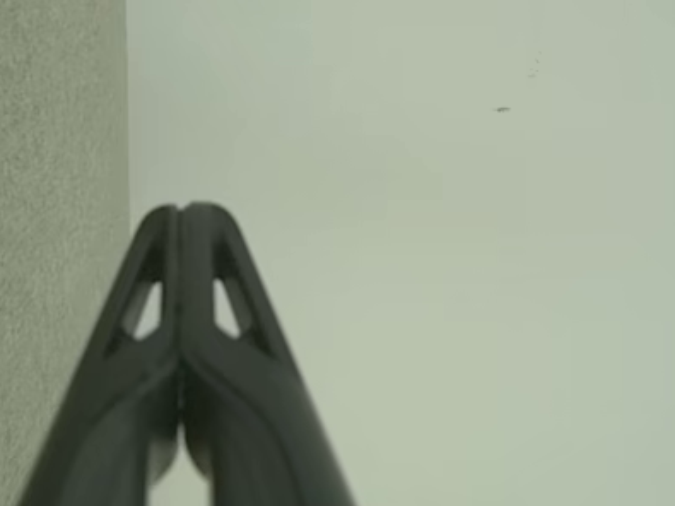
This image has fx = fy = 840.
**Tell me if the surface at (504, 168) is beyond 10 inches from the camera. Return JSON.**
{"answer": true}

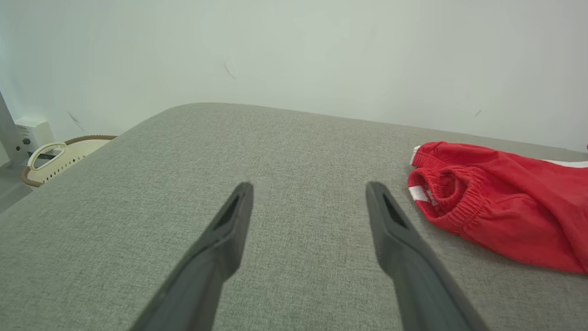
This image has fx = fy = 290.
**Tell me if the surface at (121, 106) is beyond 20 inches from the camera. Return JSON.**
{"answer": true}

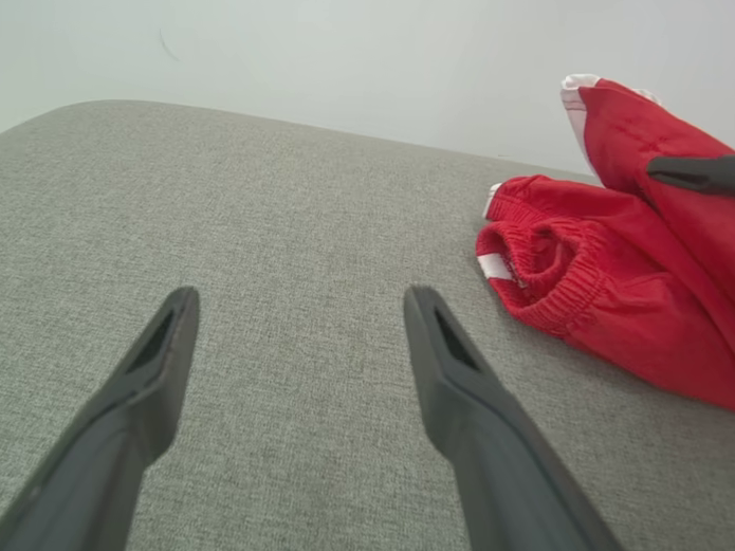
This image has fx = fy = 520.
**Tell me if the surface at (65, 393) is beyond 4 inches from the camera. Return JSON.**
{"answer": true}

